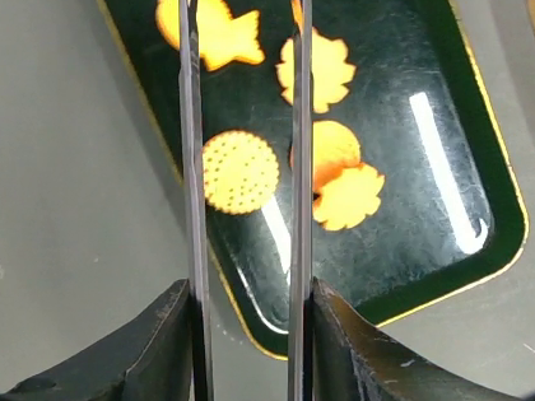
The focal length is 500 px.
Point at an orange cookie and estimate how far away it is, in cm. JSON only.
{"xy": [242, 171], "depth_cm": 28.9}
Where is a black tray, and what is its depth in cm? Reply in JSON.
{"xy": [449, 227], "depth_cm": 31.2}
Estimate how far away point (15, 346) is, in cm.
30.9
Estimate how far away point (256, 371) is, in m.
0.320
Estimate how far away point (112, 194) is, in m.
0.301
